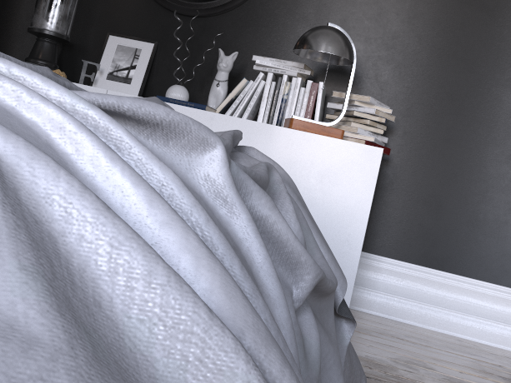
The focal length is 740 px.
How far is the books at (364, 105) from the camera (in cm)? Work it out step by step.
Opposite edges: (336, 98), (392, 111)
True size ≈ 32.0 cm
Apparent size = √((392 - 336)² + (111 - 98)²) = 57 px
Depth = focal length × true size / apparent size = 740 × 32.0 / 57 = 415.4 cm
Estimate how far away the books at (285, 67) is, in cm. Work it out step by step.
Opposite edges: (254, 63), (312, 72)
True size ≈ 33.1 cm
Apparent size = √((312 - 254)² + (72 - 63)²) = 59 px
Depth = focal length × true size / apparent size = 740 × 33.1 / 59 = 415.2 cm
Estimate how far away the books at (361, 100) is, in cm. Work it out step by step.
Opposite edges: (331, 95), (390, 107)
True size ≈ 32.7 cm
Apparent size = √((390 - 331)² + (107 - 95)²) = 60 px
Depth = focal length × true size / apparent size = 740 × 32.7 / 60 = 403.3 cm
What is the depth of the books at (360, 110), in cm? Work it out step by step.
Opposite edges: (328, 102), (395, 118)
True size ≈ 38.1 cm
Apparent size = √((395 - 328)² + (118 - 102)²) = 69 px
Depth = focal length × true size / apparent size = 740 × 38.1 / 69 = 408.6 cm
